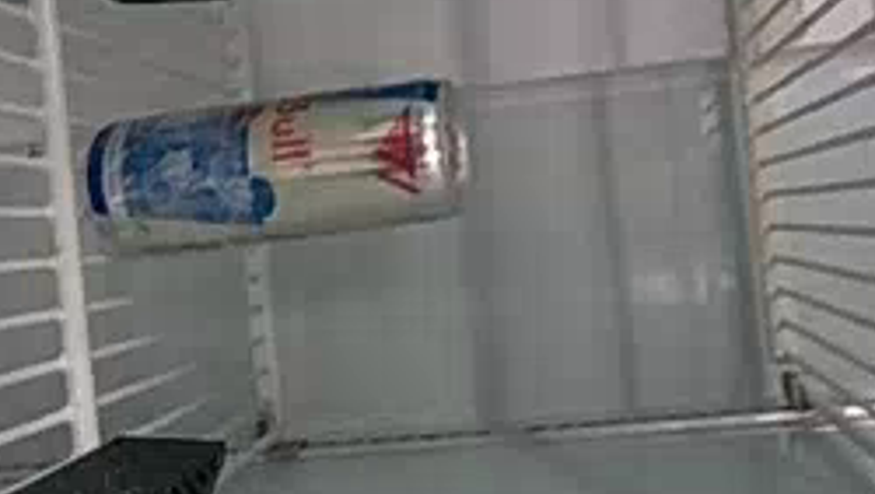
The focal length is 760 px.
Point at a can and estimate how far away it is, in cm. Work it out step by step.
Location: (334, 159)
Endpoints: (87, 194), (462, 145)
Size in the image = √((462 − 87)² + (194 − 145)²) = 378 px
True size ≈ 13.5 cm
Distance from the camera = focal length × true size ÷ size in the image = 760 × 13.5 ÷ 378 = 27.1 cm
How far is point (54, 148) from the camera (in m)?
0.257
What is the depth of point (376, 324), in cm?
43.4
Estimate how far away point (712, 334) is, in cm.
42.0
